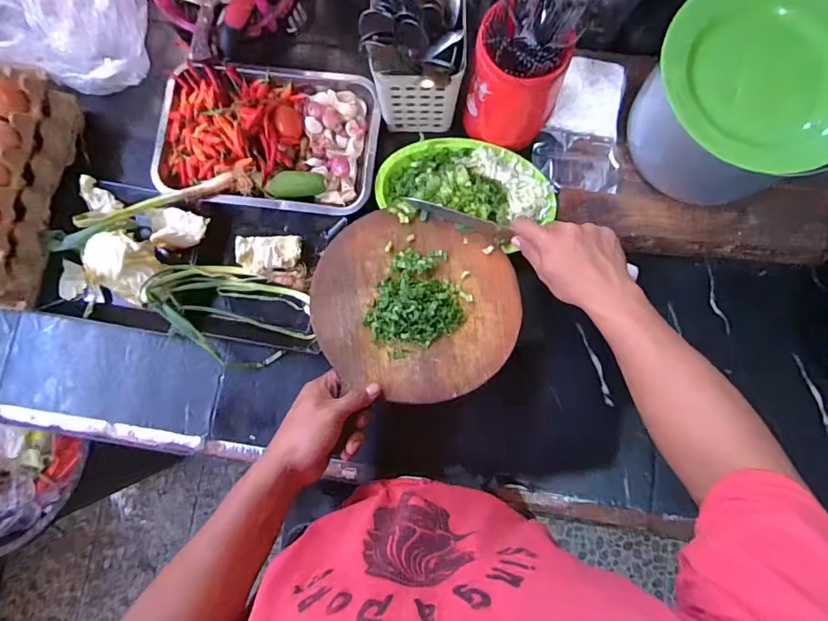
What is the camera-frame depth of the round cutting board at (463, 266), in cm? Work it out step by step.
Edge pixels: (310, 307), (521, 307)
Real span across the line of sight ≈ 26.1 cm
Apparent span = 521 - 310 = 211 px
Focal length ≈ 450 px
Depth = focal length * real span / apparent span = 450 * 26.1 / 211 = 55.7 cm
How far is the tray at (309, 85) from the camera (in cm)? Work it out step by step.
Edge pixels: (157, 124), (377, 148)
Real span across the line of sight ≈ 30.9 cm
Apparent span = sqrt((377 - 157)^2 + (148 - 124)^2) = 221 px
Depth = focal length * real span / apparent span = 450 * 30.9 / 221 = 62.9 cm
